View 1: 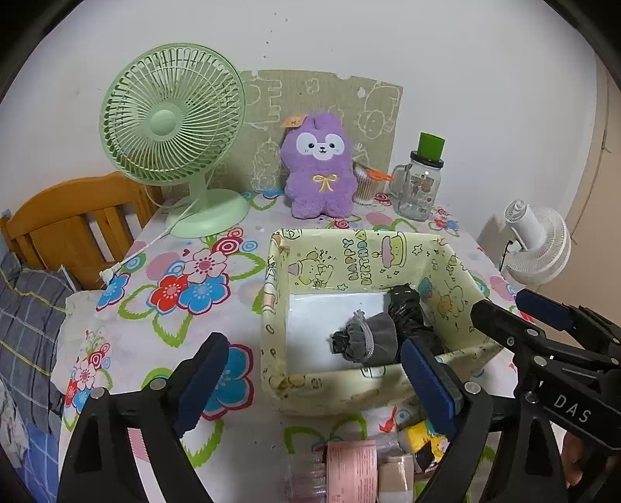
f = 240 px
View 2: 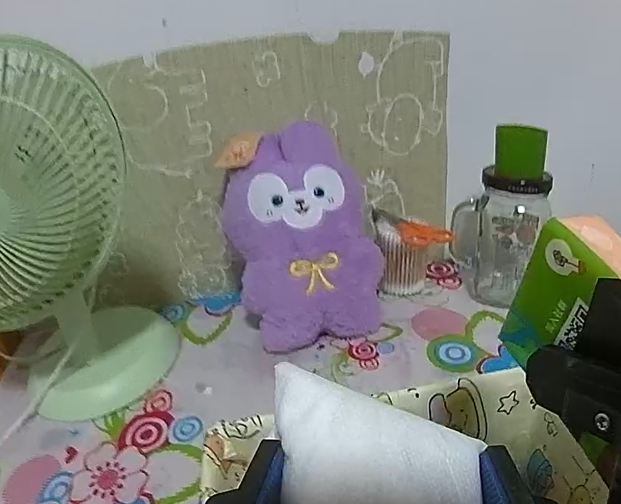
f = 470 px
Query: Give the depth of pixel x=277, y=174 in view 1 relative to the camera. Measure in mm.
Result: 506mm
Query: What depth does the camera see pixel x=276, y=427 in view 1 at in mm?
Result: 177mm
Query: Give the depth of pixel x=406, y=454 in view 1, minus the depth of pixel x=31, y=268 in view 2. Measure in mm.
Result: -141mm
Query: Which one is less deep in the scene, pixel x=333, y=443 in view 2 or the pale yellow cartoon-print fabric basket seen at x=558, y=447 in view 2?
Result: pixel x=333, y=443 in view 2
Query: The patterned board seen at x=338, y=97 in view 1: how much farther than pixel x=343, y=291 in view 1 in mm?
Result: 119mm
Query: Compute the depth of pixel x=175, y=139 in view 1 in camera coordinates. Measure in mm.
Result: 231mm
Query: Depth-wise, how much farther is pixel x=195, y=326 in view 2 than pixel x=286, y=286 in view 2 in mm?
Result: 76mm
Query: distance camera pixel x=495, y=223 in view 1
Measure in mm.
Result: 677mm
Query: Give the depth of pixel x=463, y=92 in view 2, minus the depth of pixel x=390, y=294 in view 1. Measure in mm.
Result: 239mm
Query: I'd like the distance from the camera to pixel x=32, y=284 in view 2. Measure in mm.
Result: 294mm
